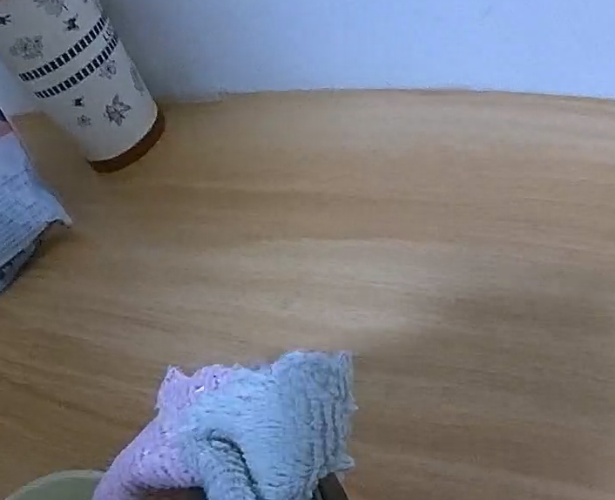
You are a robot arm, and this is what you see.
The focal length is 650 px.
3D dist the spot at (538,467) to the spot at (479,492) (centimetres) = 2.6
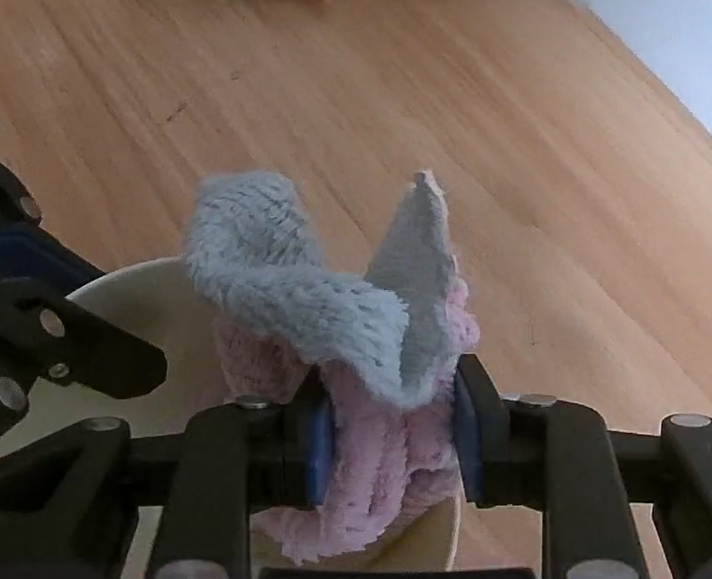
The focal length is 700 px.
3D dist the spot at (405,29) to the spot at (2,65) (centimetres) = 18.6
